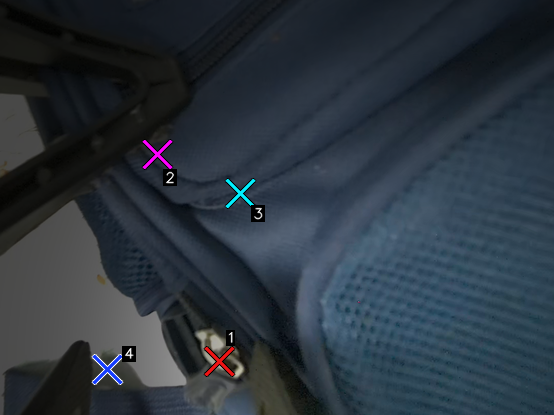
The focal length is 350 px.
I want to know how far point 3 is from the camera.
about 9 cm

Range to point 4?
about 18 cm

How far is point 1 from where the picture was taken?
about 10 cm

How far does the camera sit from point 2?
about 9 cm

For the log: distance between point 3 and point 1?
about 4 cm

